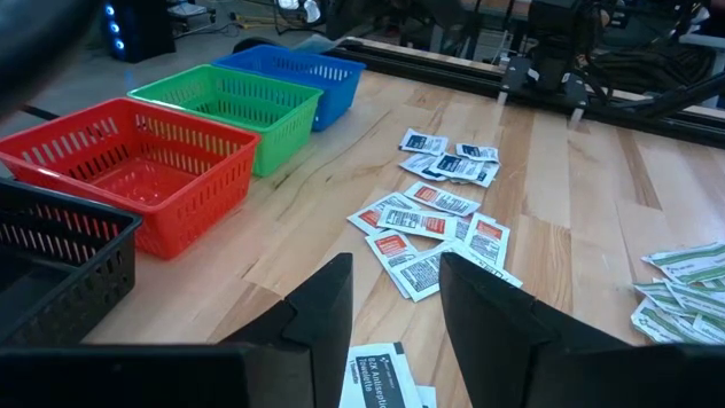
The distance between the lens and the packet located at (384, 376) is 20.1 centimeters.
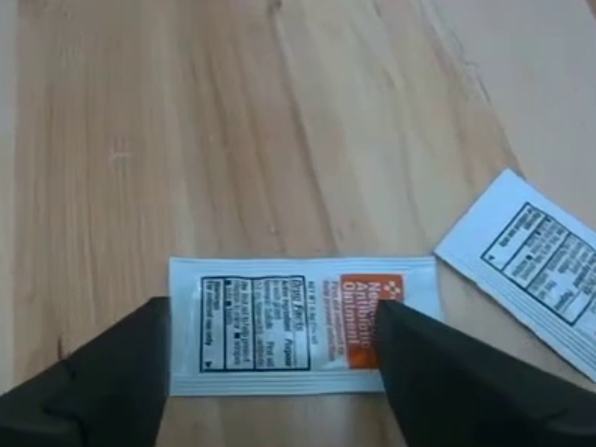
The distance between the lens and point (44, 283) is 9.8 centimeters.
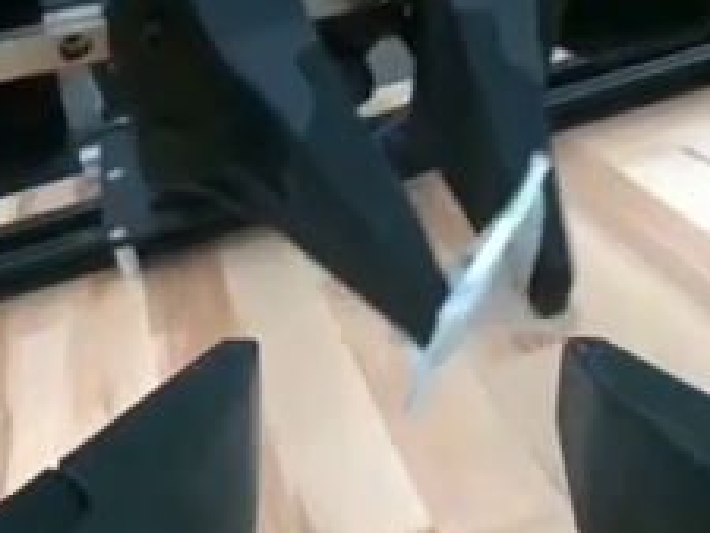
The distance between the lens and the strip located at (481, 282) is 14.4 centimeters.
